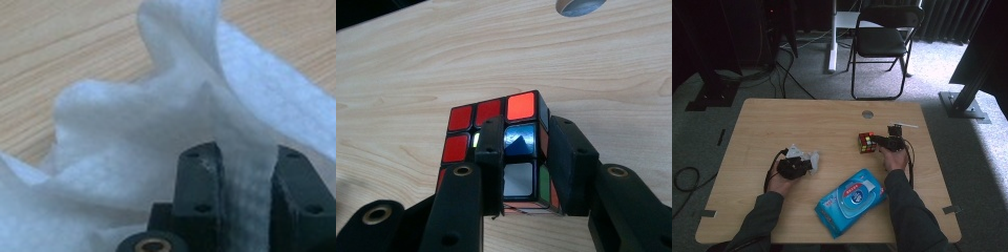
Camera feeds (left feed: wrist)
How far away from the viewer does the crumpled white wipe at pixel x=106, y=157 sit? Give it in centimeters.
11.4 centimeters

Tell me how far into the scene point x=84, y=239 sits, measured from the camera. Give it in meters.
0.103 meters

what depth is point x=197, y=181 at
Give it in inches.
3.4 inches

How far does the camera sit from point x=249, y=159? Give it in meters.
0.093 meters

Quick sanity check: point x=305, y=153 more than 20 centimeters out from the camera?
No

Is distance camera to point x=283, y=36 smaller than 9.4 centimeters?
No

